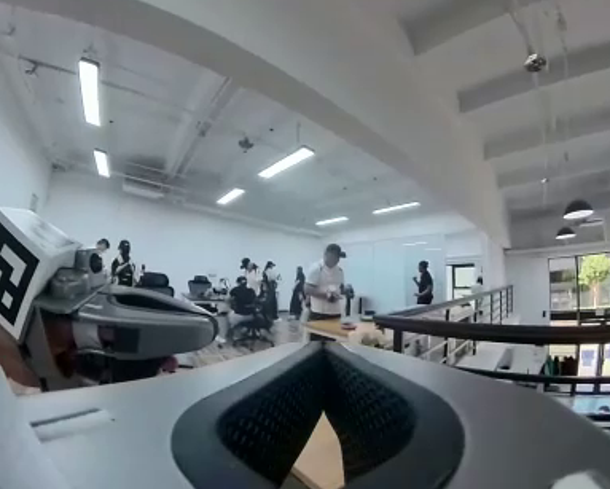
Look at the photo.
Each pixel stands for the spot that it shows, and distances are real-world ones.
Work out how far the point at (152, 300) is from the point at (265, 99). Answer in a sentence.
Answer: Going straight from the point at (152, 300) to the point at (265, 99) covers 3.60m.
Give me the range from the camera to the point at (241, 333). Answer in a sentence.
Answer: Along the camera's viewing axis, the point at (241, 333) is 4.26m out.
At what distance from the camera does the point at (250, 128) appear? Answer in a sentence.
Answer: The range from the camera to the point at (250, 128) is 3.81m.
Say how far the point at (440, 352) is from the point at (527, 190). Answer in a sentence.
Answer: The distance of the point at (440, 352) from the point at (527, 190) is about 5.23m.
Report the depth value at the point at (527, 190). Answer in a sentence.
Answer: The point at (527, 190) has a depth from the camera of 4.46m.
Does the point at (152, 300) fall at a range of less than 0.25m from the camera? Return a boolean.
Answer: True
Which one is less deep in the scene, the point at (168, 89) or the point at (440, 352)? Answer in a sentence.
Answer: When the point at (168, 89) and the point at (440, 352) are compared by distance to the camera, the closer is the point at (440, 352).
